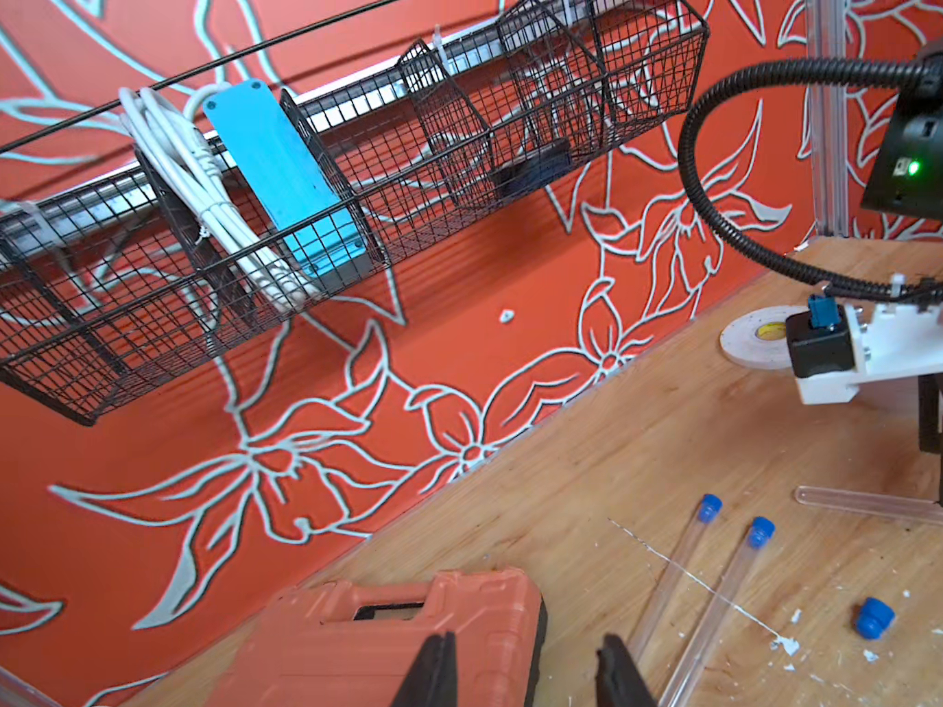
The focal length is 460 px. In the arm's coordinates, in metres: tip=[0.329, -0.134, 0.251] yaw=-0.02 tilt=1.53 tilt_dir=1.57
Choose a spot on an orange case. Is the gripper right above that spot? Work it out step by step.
Orange case: pixel (328, 699)
Where the gripper would land: below the image
Error right in the image ≈ -0.223 m
Error up in the image ≈ 0.128 m
Image right, in the arm's axes = (cos(yaw), sin(yaw)) = (cos(-0.02), sin(-0.02)) = (1.000, -0.020)
Image up, in the arm's axes = (-sin(yaw), cos(yaw)) = (0.020, 1.000)
Move = error right × image right + error up × image up = -0.223 × (1.000, -0.020) + 0.128 × (0.020, 1.000) = (-0.220, 0.132) m
New position = tip + move = (0.329, -0.134) + (-0.220, 0.132) = (0.109, -0.002) m
Distance to move = √((-0.220)² + 0.132²) = 0.257 m
Lined up (within 0.02 m)? 0.257 ≥ 0.02, so no
